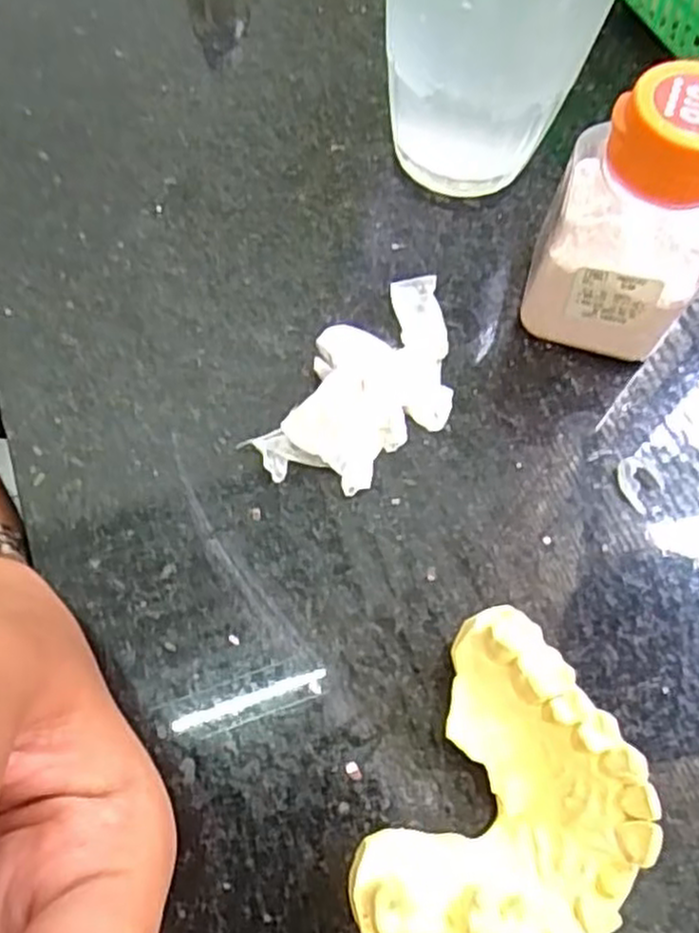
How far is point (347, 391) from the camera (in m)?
0.20
